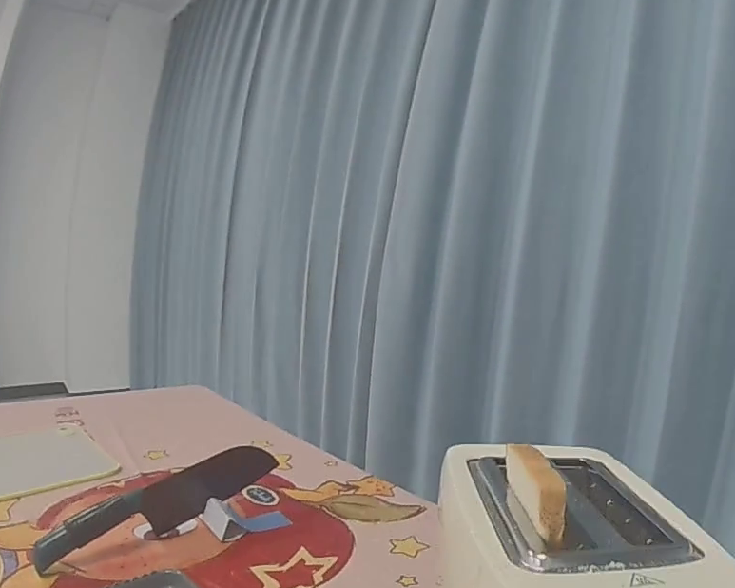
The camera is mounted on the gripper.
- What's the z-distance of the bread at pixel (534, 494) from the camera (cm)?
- ~20.4 centimeters
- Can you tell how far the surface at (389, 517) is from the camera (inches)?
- ~21.4 inches
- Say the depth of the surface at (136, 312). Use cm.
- ~372.5 centimeters
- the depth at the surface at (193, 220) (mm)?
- ~2805 millimeters
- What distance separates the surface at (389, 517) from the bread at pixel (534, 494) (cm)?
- ~37.9 centimeters
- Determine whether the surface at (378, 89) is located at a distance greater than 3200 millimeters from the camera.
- No
